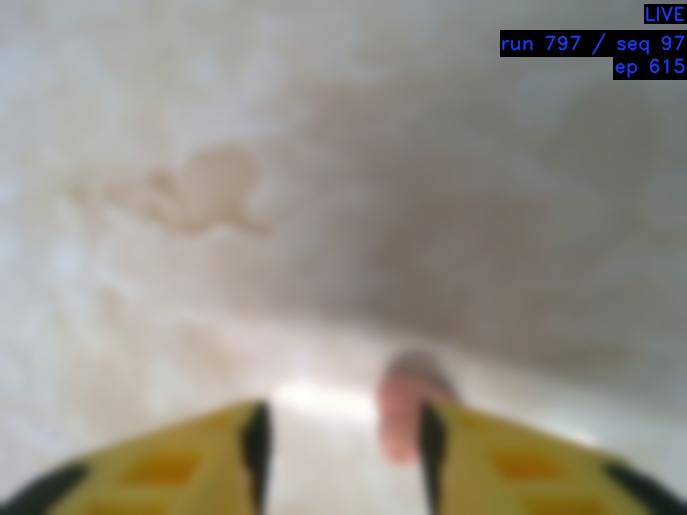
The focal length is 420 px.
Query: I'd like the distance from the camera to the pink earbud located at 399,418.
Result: Estimated at 10.9 centimetres.
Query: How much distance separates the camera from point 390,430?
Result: The camera is 11.3 centimetres from point 390,430.
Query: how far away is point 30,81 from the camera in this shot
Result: Depth: 14.3 centimetres.
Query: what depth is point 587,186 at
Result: 9.5 centimetres from the camera.
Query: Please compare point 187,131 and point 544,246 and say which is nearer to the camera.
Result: Point 544,246.
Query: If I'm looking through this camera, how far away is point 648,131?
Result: Somewhere near 9.0 centimetres.
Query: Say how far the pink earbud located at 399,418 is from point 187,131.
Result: Somewhere around 10.3 centimetres.
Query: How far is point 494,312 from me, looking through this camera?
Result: It's about 10.7 centimetres away.
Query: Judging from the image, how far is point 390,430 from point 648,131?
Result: About 9.4 centimetres.
